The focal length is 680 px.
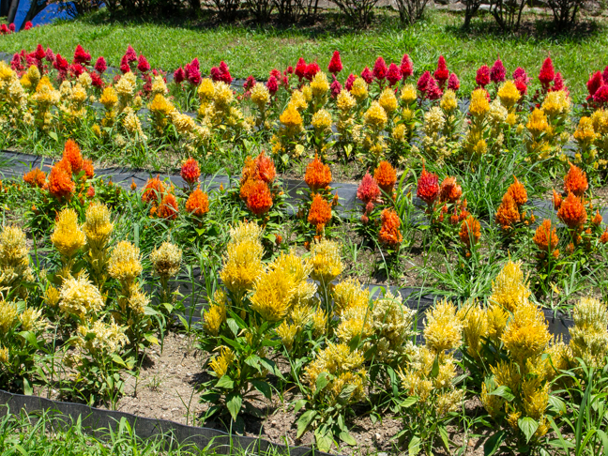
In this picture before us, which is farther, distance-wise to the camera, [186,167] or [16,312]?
[186,167]

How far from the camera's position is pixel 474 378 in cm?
257

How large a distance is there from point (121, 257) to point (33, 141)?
318 cm

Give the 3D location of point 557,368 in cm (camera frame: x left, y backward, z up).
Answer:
(-91, -240, -50)

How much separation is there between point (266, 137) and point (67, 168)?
6.56 ft

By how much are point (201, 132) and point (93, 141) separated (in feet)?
3.39

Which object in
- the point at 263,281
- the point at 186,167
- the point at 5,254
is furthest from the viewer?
the point at 186,167

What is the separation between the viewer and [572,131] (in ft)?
16.5

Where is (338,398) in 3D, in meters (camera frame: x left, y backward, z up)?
(-0.13, -2.46, -0.62)

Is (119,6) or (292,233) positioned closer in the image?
(292,233)

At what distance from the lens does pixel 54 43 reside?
11.7 metres

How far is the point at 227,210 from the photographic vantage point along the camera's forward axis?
3929 mm

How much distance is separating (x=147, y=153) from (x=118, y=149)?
245mm

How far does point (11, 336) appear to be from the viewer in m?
2.74

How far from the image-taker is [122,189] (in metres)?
4.31

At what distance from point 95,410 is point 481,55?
809 cm

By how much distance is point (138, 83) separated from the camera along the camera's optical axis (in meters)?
7.25

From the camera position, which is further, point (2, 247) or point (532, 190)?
point (532, 190)

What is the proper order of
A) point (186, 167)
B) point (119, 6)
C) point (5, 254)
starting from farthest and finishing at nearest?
1. point (119, 6)
2. point (186, 167)
3. point (5, 254)

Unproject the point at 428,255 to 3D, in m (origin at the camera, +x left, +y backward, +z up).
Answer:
(-0.67, -3.64, -0.15)

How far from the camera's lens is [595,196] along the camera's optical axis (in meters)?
4.15

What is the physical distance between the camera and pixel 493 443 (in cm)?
228

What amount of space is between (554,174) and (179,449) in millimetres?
3266
